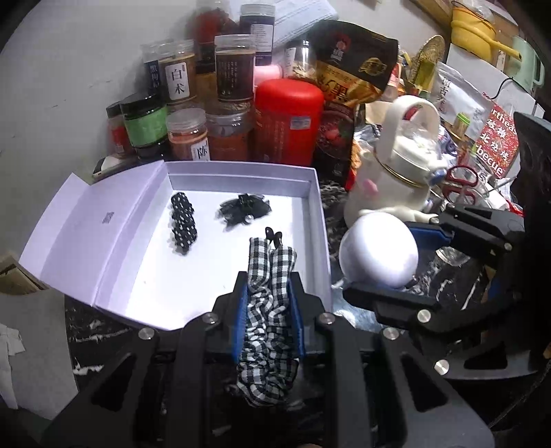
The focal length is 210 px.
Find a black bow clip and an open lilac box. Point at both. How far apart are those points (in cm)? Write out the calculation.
Black bow clip: pixel (243, 210), depth ≈ 27.3 cm
Open lilac box: pixel (241, 174), depth ≈ 29.7 cm
Gap across the image ≈ 5.4 cm
Depth gap = 29.7 − 27.3 = 2.4 cm
Distance = √(gap across the image² + depth gap²) = √(5.4² + 2.4²) = 5.9 cm
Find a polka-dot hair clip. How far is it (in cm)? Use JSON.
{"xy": [183, 227], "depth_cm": 24.2}
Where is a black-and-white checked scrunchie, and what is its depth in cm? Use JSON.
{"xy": [267, 310], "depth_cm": 10.1}
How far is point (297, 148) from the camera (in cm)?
29.3
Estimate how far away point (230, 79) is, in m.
0.243
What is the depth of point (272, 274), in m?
0.113
